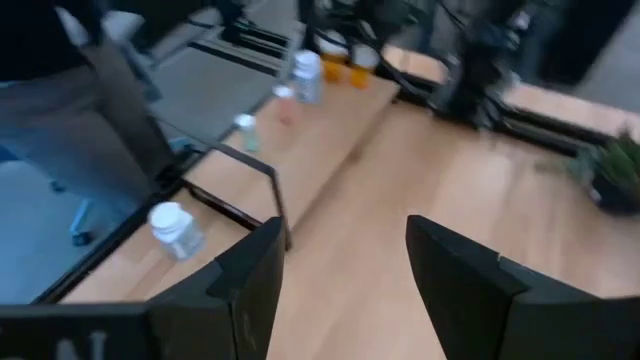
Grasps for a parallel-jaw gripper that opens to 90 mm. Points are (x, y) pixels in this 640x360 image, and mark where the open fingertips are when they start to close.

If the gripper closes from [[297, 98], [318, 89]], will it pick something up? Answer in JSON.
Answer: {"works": false, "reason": "misses"}

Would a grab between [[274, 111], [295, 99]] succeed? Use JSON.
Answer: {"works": true}

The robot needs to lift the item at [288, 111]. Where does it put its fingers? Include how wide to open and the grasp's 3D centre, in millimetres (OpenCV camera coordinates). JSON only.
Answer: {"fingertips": [[272, 105], [297, 104]], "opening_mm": 45, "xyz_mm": [-62, -128, 572]}

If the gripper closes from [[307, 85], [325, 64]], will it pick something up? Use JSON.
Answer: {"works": false, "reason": "blocked"}

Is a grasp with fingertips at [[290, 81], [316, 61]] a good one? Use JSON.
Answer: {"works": true}

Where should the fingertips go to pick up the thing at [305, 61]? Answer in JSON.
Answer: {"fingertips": [[291, 76], [323, 69]]}

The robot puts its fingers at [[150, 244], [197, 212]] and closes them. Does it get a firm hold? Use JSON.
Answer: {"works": true}

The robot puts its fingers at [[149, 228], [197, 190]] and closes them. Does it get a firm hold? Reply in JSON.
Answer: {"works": false, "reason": "slips"}

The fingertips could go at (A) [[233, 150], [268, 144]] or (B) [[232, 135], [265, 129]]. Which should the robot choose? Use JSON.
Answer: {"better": "B", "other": "misses"}

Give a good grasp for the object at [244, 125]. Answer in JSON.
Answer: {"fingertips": [[234, 126], [262, 141]]}

